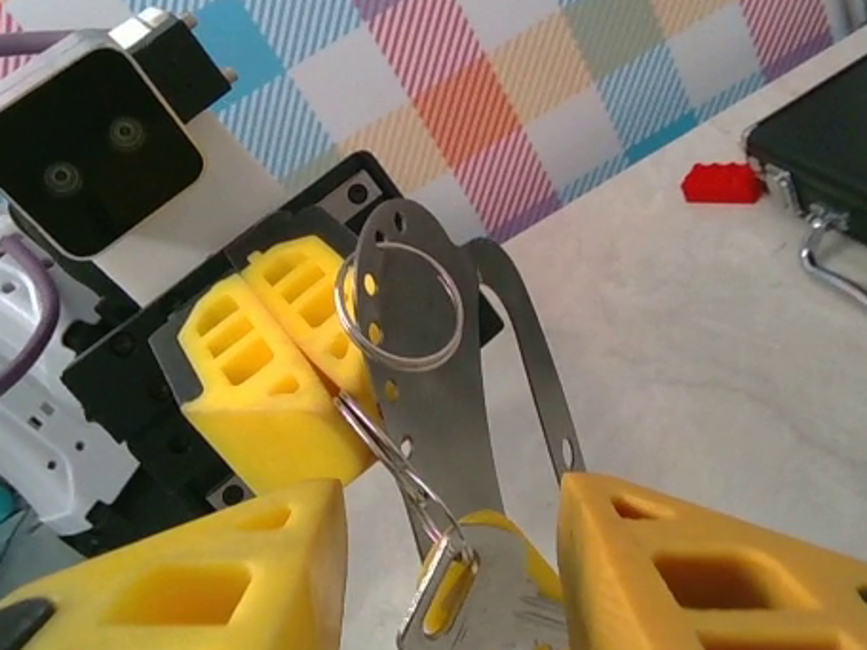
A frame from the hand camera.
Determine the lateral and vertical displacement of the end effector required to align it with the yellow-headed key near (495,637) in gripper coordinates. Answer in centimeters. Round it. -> right 1 cm, down 4 cm
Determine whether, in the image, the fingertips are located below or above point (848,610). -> above
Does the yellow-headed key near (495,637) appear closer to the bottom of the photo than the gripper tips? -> yes
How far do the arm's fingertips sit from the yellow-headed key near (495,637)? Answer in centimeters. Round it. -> roughly 5 cm
